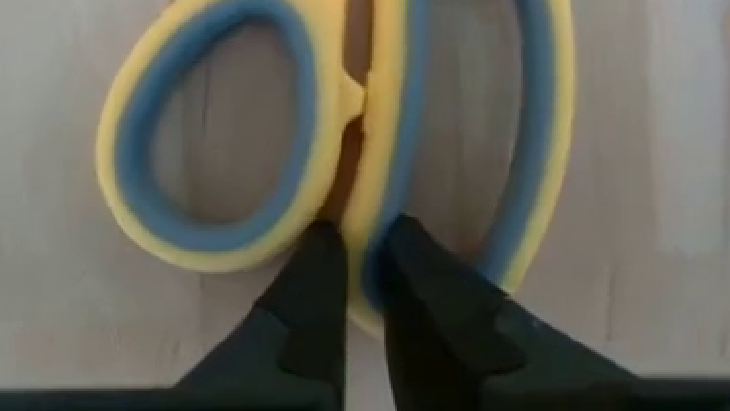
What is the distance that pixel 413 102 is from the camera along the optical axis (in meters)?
0.101

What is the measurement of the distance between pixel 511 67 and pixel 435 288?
44 mm

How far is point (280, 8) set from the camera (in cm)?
9.5

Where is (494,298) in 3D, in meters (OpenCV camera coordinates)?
(0.015, 0.011, 0.079)

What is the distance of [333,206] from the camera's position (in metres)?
0.105

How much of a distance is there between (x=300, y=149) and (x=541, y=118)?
38 millimetres

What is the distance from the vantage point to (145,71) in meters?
0.096

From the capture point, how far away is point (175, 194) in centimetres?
10.5

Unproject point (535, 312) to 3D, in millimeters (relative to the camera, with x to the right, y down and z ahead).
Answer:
(29, 18, 115)

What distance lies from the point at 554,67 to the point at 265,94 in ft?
0.151

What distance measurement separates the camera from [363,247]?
0.104 meters

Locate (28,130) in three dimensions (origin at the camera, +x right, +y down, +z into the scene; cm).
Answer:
(-5.7, -1.3, 10.1)

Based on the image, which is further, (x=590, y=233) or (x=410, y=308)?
(x=590, y=233)

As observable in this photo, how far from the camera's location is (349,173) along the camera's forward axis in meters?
0.104

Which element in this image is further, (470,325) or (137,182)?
(137,182)

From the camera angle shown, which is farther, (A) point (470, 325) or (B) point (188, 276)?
(B) point (188, 276)

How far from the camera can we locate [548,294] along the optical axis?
11.5 centimetres

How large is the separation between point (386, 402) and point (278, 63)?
0.203 ft

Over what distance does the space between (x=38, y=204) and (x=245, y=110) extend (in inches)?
1.54

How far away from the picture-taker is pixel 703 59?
10.9cm
